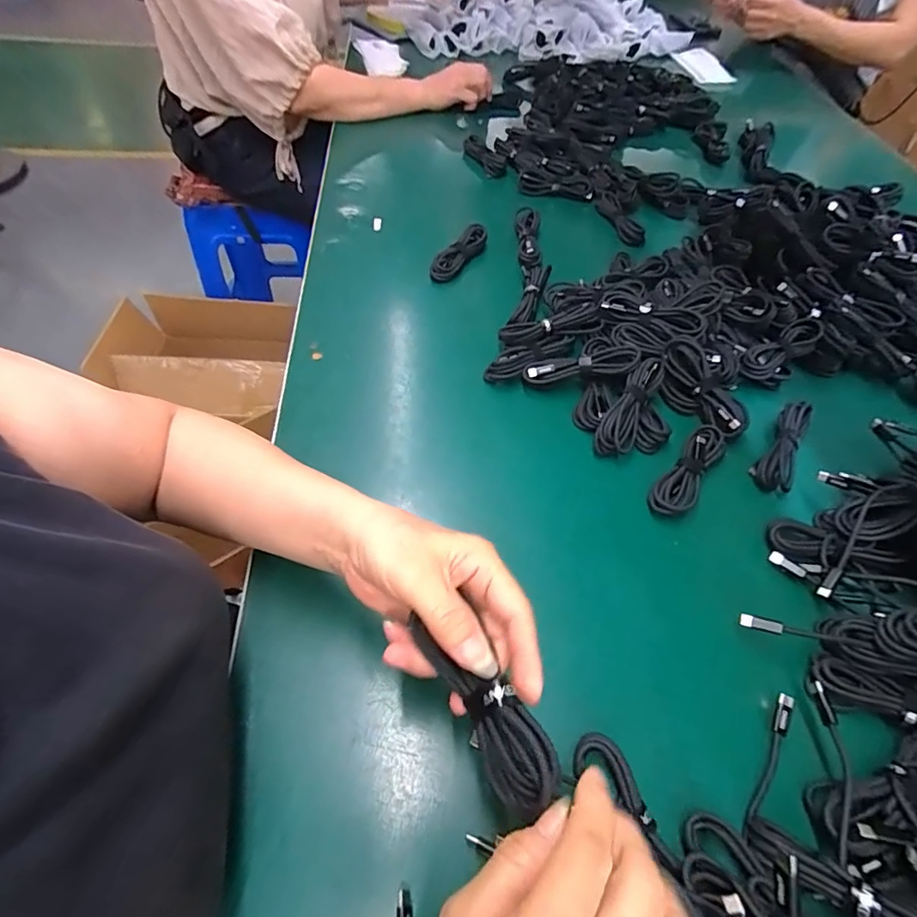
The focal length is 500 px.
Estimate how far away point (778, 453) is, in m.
0.46
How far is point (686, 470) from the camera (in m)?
0.44
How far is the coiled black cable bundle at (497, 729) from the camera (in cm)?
24.6
